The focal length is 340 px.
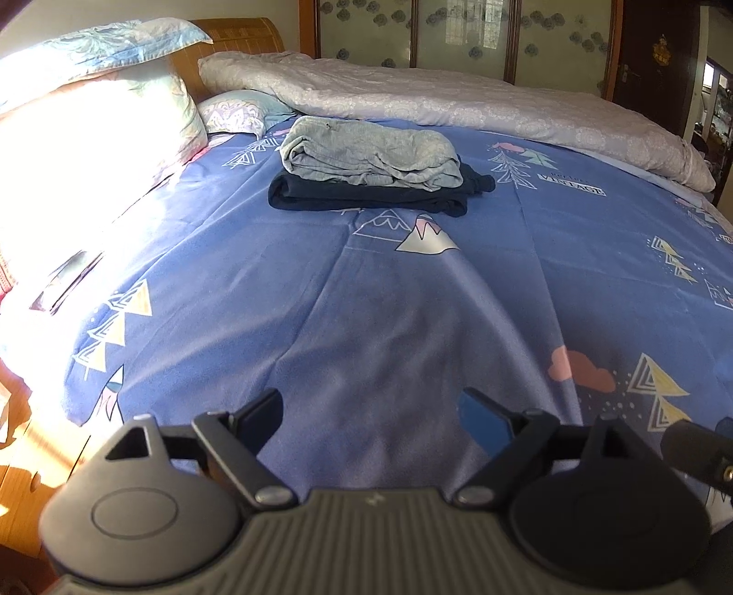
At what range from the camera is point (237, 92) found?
840 mm

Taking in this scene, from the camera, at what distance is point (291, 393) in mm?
248

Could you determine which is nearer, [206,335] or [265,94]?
[206,335]

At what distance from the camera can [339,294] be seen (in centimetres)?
33.5

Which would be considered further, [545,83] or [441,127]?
[545,83]

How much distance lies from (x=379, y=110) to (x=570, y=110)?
668 mm

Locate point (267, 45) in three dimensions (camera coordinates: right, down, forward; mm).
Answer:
(-537, -1351, 1253)

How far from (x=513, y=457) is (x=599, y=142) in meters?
1.042

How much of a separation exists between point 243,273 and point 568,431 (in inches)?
14.08

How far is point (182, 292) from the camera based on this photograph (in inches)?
13.33

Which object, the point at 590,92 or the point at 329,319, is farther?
the point at 590,92

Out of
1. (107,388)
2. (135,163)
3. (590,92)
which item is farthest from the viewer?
(590,92)

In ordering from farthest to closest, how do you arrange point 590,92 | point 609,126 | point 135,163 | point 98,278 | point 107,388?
point 590,92 > point 609,126 > point 135,163 > point 98,278 > point 107,388

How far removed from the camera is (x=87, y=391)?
0.792 feet

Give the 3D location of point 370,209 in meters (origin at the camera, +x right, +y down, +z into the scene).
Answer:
(-0.005, -0.146, 0.465)

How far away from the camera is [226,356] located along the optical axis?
27.5 centimetres

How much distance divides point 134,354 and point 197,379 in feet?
0.283

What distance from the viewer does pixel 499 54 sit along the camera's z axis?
5.118 ft

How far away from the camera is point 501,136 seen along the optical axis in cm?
78.8

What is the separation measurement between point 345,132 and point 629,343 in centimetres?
48.8

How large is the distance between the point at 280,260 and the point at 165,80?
64.4cm

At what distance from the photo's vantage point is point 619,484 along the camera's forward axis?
5.1cm

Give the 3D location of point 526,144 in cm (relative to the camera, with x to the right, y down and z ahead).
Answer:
(40.2, -44.8, 75.7)
